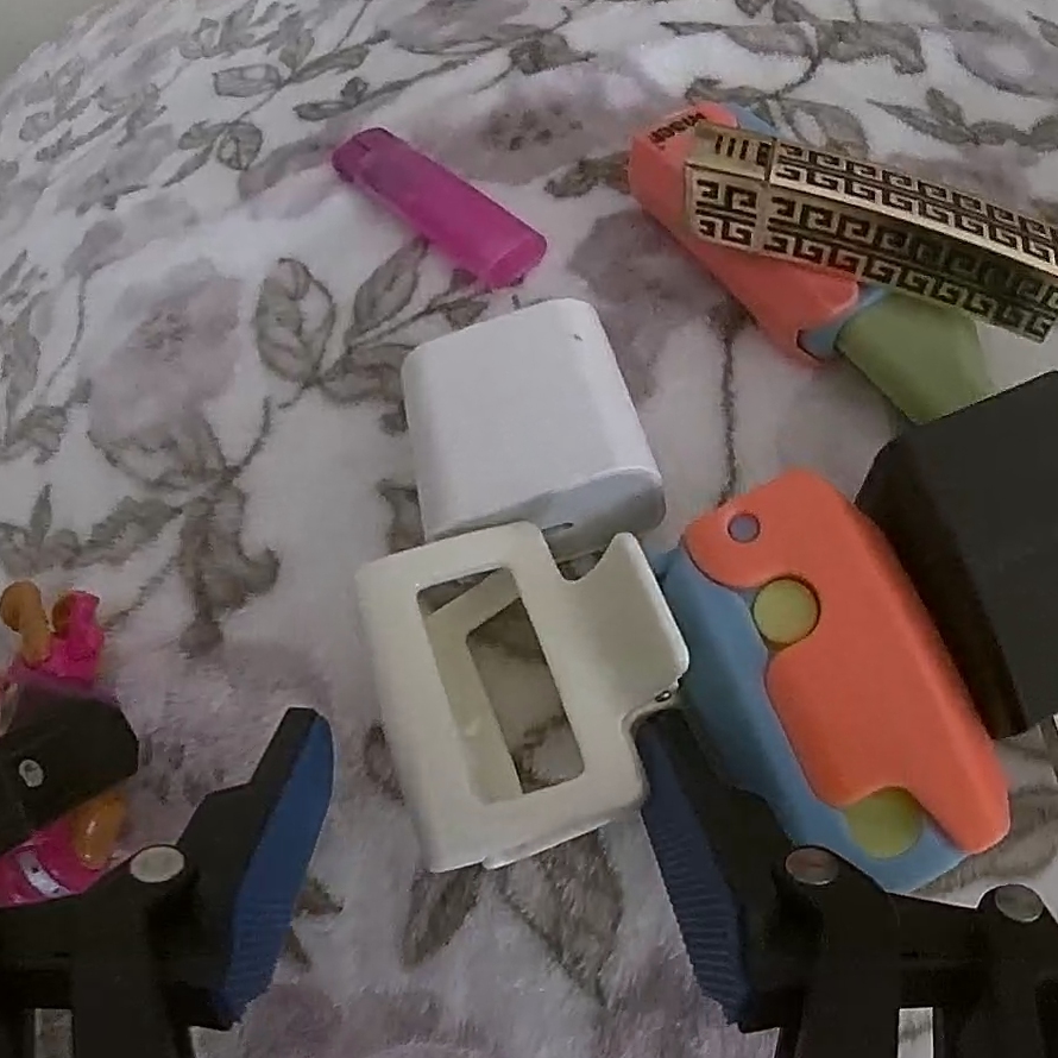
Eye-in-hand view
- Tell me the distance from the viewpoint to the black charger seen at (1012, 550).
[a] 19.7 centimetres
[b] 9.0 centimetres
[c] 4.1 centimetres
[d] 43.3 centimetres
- [b]
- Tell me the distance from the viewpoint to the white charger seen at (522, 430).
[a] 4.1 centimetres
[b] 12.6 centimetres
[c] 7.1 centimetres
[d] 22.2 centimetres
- [b]
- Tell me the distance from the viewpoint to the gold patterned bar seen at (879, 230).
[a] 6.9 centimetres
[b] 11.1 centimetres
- [b]
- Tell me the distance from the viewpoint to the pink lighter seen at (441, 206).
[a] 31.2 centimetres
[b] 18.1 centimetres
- [b]
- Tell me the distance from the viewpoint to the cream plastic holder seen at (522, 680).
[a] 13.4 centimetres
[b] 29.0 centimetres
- [a]
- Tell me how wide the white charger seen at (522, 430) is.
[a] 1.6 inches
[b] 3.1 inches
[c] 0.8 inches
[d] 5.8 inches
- [a]
